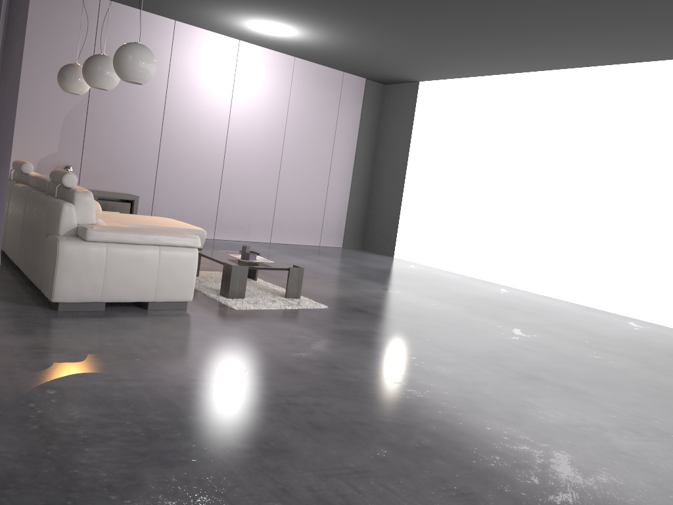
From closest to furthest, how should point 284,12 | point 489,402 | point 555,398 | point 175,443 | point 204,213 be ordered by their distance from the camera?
point 175,443 < point 489,402 < point 555,398 < point 284,12 < point 204,213

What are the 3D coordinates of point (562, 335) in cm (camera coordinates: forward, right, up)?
(512, 198, -98)

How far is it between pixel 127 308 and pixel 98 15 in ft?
16.5

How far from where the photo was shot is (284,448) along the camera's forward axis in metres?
2.17

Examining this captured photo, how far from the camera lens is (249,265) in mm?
4825

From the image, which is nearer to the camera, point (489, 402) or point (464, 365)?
point (489, 402)

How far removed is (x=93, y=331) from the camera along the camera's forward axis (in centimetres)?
331

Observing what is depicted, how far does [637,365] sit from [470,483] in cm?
286

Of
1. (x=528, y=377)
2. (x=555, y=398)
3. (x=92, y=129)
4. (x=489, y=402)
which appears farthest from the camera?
(x=92, y=129)

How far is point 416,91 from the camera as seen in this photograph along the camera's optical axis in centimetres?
986

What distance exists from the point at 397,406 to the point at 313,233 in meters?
7.22

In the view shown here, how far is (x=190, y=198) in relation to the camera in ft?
27.9

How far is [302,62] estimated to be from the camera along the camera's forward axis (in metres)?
9.36

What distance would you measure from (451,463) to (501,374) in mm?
1464

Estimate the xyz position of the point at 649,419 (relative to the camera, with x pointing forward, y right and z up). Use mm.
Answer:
(3130, 1681, -1051)

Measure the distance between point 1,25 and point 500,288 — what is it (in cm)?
691

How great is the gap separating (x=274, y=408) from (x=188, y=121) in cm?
647

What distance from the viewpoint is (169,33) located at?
800 centimetres

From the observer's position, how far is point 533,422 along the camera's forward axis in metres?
2.83

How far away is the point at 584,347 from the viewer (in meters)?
4.75

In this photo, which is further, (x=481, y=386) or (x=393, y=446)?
(x=481, y=386)

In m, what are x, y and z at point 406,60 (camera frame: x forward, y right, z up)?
(8.48, 1.02, 2.37)

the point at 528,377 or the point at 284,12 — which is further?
the point at 284,12
